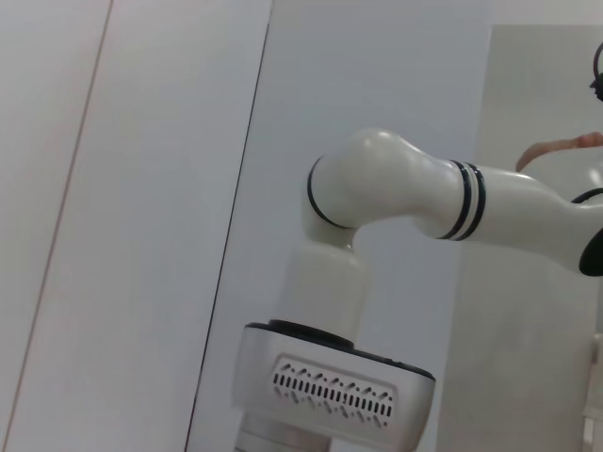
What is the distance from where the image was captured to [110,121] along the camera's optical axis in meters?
0.694

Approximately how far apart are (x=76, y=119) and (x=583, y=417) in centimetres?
160.1

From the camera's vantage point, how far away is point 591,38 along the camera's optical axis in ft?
6.173

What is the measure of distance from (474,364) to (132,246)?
4.166 ft

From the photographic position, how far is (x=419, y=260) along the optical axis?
930 mm

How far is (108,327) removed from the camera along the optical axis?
2.371 ft

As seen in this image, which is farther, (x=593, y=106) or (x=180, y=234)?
(x=593, y=106)

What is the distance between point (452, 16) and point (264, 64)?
34.5 cm

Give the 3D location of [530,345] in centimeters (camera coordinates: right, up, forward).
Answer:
(68.8, -34.0, 169.2)

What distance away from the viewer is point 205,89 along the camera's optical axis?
2.936 feet

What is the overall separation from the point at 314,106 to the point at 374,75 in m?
0.119

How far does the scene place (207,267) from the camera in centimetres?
95.3

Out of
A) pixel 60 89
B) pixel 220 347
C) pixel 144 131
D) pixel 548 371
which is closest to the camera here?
pixel 60 89

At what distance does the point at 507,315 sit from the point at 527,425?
12.22 inches

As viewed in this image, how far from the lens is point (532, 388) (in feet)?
5.475

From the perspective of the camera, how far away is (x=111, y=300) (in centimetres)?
72.3

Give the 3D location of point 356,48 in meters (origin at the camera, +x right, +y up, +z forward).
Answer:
(0.110, 0.326, 1.040)

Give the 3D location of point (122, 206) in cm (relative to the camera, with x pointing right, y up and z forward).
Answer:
(-21.8, 2.8, 72.8)

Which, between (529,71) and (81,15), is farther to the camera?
(529,71)

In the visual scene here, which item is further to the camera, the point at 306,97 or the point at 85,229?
the point at 306,97

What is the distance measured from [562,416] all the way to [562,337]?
8.72 inches

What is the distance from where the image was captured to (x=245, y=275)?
0.984 meters

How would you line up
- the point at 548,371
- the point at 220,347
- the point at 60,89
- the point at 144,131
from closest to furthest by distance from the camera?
the point at 60,89, the point at 144,131, the point at 220,347, the point at 548,371
